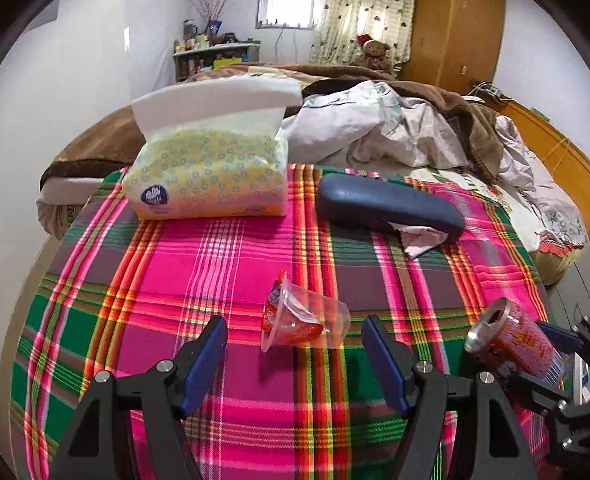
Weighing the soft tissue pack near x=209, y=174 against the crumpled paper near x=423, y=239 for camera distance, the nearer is the soft tissue pack.
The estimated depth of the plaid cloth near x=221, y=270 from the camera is 15.6 centimetres.
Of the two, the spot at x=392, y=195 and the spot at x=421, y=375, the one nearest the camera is the spot at x=421, y=375.
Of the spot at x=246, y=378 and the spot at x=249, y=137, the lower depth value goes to the spot at x=246, y=378.
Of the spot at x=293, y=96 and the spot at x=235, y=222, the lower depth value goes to the spot at x=293, y=96.
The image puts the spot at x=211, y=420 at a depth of 9.0 centimetres.
